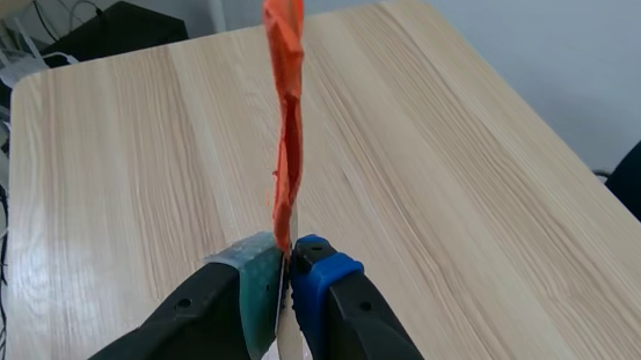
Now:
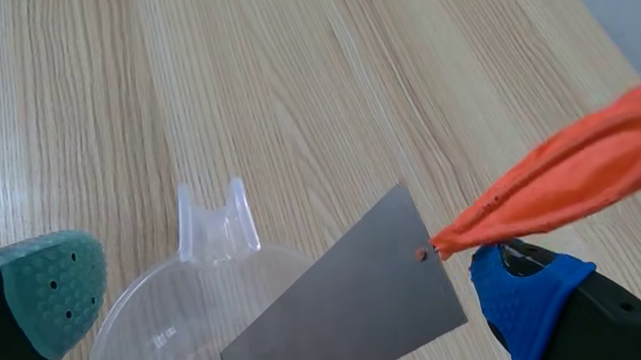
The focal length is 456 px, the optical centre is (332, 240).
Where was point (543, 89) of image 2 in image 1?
[509, 196]
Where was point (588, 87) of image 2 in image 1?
[547, 189]
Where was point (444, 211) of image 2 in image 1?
[436, 304]
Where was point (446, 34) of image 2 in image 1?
[431, 163]
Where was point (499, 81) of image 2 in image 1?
[473, 195]
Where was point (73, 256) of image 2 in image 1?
on the gripper
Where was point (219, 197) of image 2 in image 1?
hidden
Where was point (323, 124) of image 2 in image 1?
[343, 248]
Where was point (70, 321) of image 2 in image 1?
on the gripper
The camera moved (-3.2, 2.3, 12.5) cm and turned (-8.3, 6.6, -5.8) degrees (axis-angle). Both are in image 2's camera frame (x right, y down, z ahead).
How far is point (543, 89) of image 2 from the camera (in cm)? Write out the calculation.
In image 1: (509, 196)
Lens distortion: small
Corrected for the turn = (509, 196) rotated by (8.3, -6.6, 5.8) degrees = (461, 146)
Parallax in x = 461 − 543 = -82 px
Pixels from centre = 461 − 332 = 129 px
Depth = (focal length × move right − pixels from centre × move ahead) / parallax = (456 × (-3.2) − 129 × 12.5) / (-82) = (-1459.2 − 1612.5) / (-82) = -3071.7 / (-82) = 37.5 cm
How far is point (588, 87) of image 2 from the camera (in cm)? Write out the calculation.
In image 1: (547, 189)
Lens distortion: small
Corrected for the turn = (547, 189) rotated by (8.3, -6.6, 5.8) degrees = (497, 144)
Parallax in x = 497 − 588 = -91 px
Pixels from centre = 497 − 332 = 165 px
Depth = (focal length × move right − pixels from centre × move ahead) / parallax = (456 × (-3.2) − 165 × 12.5) / (-91) = (-1459.2 − 2062.5) / (-91) = -3521.7 / (-91) = 38.7 cm
